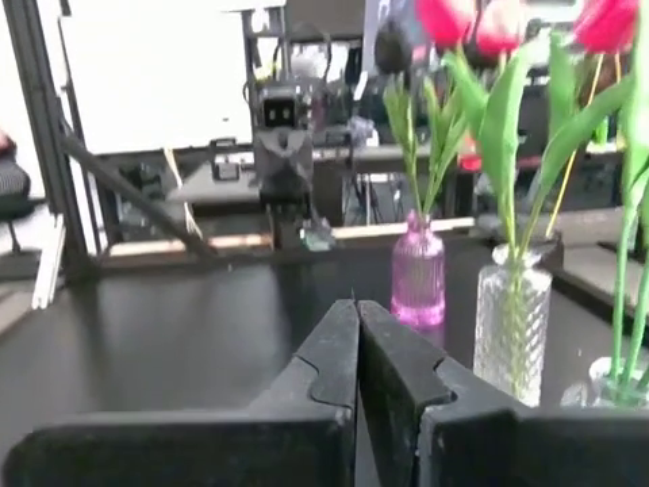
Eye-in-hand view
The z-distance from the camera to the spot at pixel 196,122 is 3.209 meters.
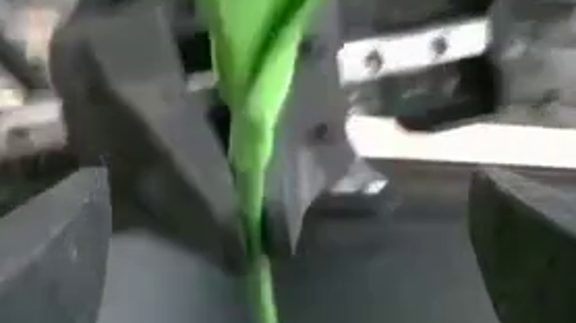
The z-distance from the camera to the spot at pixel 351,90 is 0.201 meters.
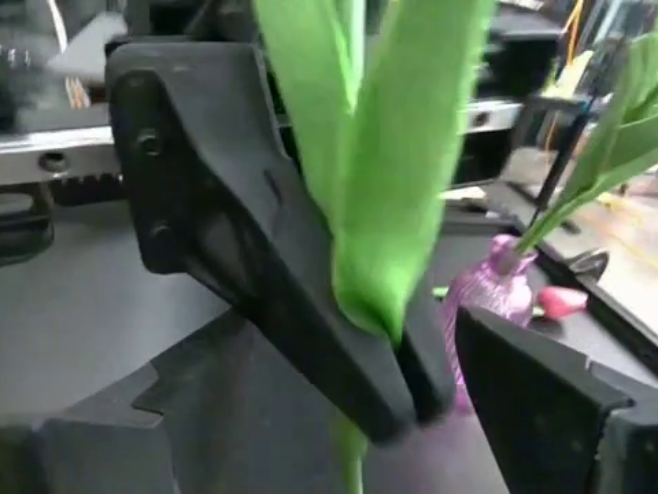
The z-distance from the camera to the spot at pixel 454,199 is 0.653 meters.
